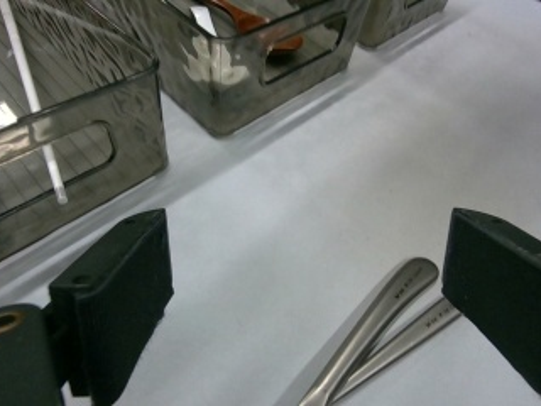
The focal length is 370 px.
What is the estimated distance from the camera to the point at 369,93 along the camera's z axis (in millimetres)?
308

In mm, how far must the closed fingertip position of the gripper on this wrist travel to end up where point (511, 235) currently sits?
54

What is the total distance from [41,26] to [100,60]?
99mm

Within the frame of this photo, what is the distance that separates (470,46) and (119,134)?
363mm

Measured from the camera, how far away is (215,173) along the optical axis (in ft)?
0.79

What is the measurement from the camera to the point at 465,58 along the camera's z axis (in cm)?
35.9

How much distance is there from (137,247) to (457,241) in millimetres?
74

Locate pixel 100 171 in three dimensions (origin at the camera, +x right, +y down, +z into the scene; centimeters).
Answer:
(-9.0, -1.7, 19.6)

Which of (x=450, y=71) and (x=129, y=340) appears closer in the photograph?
(x=129, y=340)

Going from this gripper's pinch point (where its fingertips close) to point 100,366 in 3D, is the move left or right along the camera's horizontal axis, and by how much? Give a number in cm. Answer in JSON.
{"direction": "left", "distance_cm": 4.3}

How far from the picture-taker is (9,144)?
149mm

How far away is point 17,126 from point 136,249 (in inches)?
4.26

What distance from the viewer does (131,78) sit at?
0.560 feet

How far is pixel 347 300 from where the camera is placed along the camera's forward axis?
0.20m

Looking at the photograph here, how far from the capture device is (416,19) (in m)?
0.37

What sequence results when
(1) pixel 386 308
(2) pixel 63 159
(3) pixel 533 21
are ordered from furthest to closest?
(3) pixel 533 21, (2) pixel 63 159, (1) pixel 386 308

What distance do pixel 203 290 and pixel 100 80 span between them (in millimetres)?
164

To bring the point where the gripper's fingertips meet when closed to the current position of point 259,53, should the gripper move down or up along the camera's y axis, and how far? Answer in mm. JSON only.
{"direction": "up", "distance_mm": 97}

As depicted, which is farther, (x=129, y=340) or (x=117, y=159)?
(x=117, y=159)

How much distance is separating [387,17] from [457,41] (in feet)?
0.35

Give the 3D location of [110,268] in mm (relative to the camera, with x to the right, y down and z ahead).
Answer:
(-30, 12, 69)

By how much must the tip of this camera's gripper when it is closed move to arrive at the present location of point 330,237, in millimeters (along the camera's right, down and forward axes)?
(25, 14, 111)

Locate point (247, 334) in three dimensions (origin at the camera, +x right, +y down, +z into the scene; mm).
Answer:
(-12, 67, 187)

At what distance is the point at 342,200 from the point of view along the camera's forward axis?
241 millimetres

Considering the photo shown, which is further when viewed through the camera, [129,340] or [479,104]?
[479,104]

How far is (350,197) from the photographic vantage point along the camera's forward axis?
243mm

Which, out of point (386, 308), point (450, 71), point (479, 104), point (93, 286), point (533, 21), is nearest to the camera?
point (93, 286)
